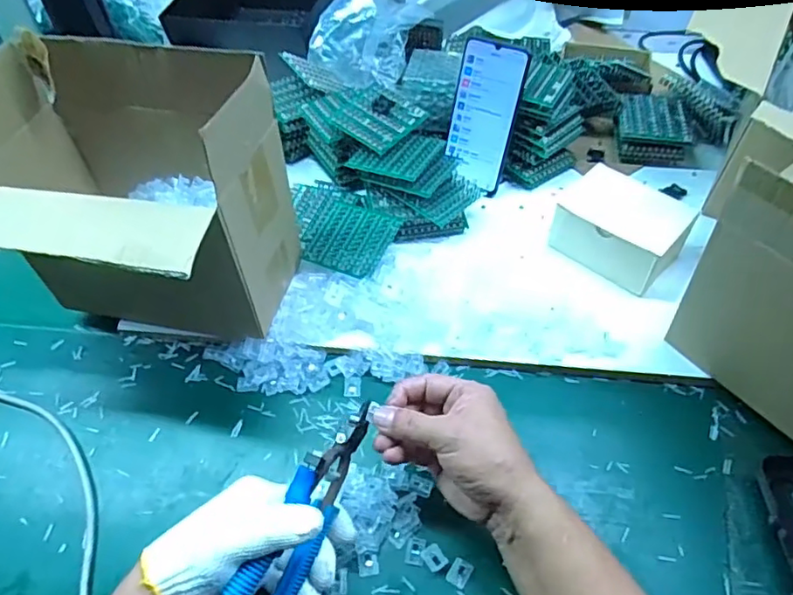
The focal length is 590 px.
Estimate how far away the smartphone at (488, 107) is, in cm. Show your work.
Edges: (501, 42), (467, 179)
Actual size across the view ≈ 16.4 cm
Size in the image = √((501 − 467)² + (179 − 42)²) = 141 px
Distance from the camera = focal length × actual size ÷ size in the image = 590 × 16.4 ÷ 141 = 68.6 cm
